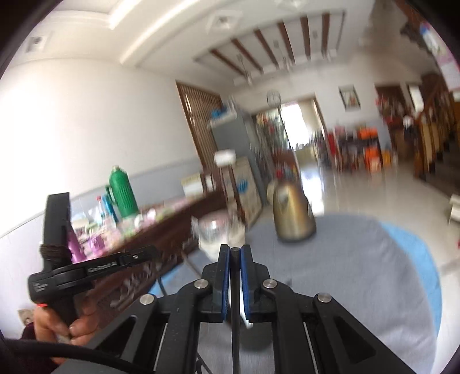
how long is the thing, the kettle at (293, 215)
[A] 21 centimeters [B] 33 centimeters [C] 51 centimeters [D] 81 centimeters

A

